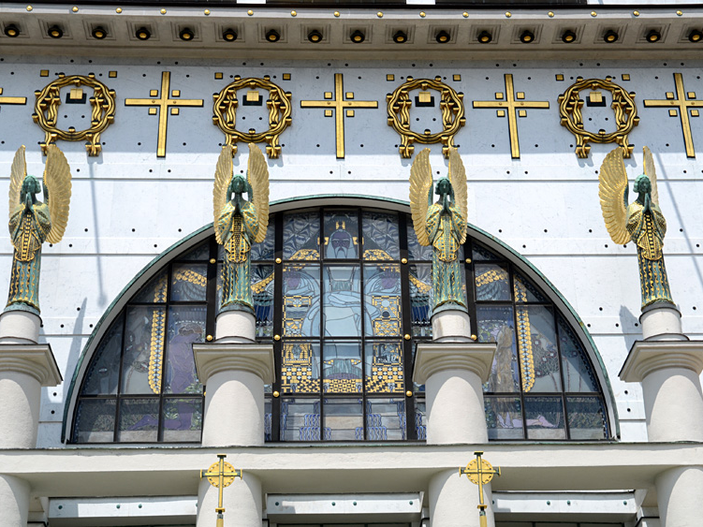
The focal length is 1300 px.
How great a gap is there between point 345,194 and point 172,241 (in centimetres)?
195

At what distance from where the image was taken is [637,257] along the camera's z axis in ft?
45.8

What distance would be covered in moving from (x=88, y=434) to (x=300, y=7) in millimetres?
5332

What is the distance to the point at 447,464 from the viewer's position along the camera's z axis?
11.0m

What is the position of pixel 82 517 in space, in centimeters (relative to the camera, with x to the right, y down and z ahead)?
(-255, 241, 1240)

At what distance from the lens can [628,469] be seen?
36.6 ft

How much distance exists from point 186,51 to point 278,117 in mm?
1374

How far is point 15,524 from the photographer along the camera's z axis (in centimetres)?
1086

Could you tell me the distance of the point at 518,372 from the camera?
44.0 feet

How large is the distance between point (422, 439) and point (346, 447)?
2071mm

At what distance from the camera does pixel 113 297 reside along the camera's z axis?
1356cm

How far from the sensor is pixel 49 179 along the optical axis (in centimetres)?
1321

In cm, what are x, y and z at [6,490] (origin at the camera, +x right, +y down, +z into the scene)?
(-289, 190, 1091)

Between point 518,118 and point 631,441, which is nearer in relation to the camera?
point 631,441

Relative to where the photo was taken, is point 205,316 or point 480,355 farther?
point 205,316

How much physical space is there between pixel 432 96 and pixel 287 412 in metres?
4.19

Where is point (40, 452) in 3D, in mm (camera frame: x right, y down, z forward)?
(-2624, 1597, 11014)

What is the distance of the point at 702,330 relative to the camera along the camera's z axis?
44.4 feet

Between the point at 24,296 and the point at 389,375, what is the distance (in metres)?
3.75

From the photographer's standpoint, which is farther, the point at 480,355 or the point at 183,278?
the point at 183,278

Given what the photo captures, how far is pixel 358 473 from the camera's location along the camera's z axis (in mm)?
11078
